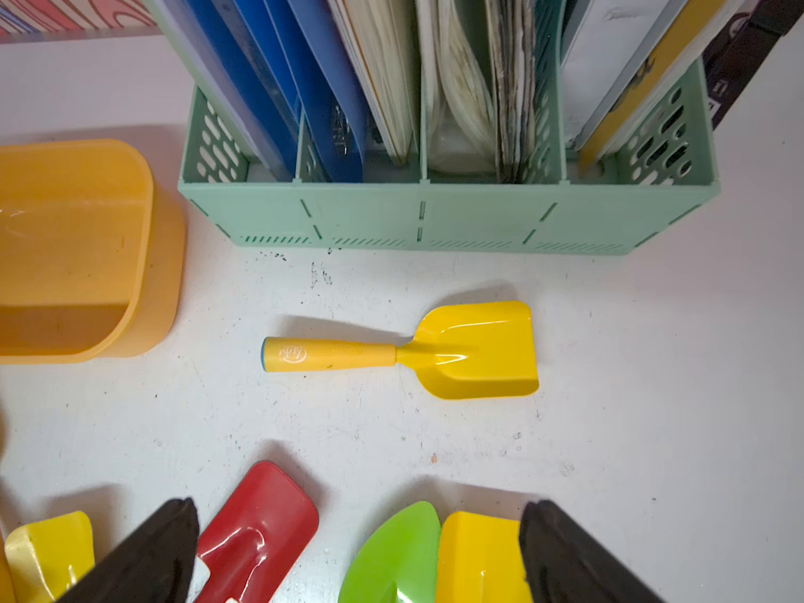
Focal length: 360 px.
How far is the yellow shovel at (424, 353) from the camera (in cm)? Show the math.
Actual span ≈ 20.7 cm
Opposite edges: (263, 362), (533, 347)
Span in the image = √((533 − 263)² + (362 − 347)²) = 270 px
Distance from the camera = focal length × actual span ÷ span in the image = 360 × 20.7 ÷ 270 = 27.6 cm
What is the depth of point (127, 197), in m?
0.331
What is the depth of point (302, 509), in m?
0.266
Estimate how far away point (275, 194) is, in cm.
23.9
